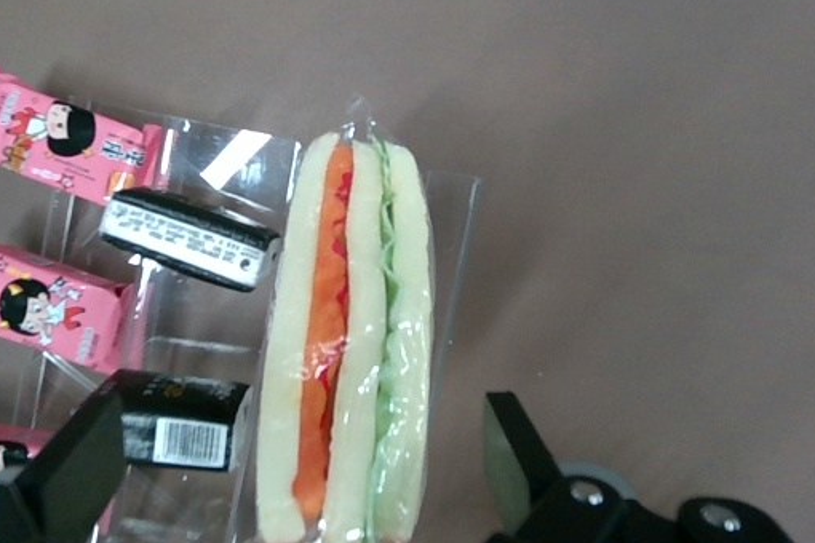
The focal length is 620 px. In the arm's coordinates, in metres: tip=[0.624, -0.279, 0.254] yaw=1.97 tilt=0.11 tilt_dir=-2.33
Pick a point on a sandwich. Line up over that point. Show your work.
Sandwich: pixel (349, 347)
Going straight down, the gripper lands at: (322, 354)
Gap right in the picture: about 0.008 m
Gap up in the picture: about 0.002 m
Picture right, in the arm's axes = (cos(yaw), sin(yaw)) = (cos(1.97), sin(1.97)) = (-0.389, 0.921)
Picture up, in the arm's axes = (-sin(yaw), cos(yaw)) = (-0.921, -0.389)
Move = gap right * picture right + gap up * picture up = 0.008 * (-0.389, 0.921) + 0.002 * (-0.921, -0.389) = (-0.005, 0.007) m
New position = tip + move = (0.624, -0.279) + (-0.005, 0.007) = (0.619, -0.272) m
Distance to move = sqrt((-0.005)^2 + 0.007^2) = 0.009 m
Lined up before the move (within 0.02 m)? 0.009 < 0.02, so yes
